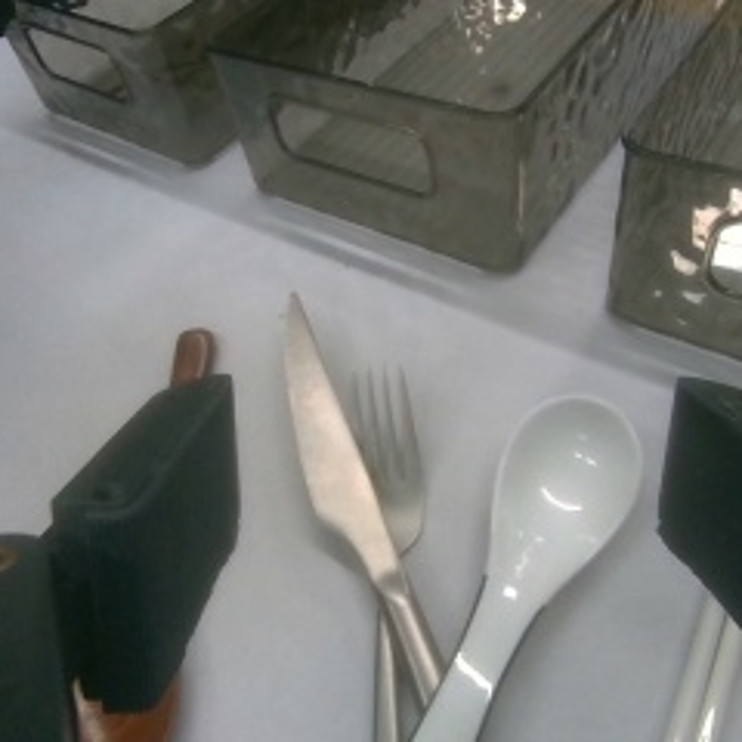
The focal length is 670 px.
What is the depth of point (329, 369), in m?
0.267
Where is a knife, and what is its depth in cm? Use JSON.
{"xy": [341, 490], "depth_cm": 21.7}
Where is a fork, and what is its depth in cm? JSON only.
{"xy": [381, 406], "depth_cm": 25.2}
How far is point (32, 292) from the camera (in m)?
0.322
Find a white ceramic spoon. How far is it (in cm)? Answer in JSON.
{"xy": [573, 462], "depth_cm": 21.2}
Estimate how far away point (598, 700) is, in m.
0.182
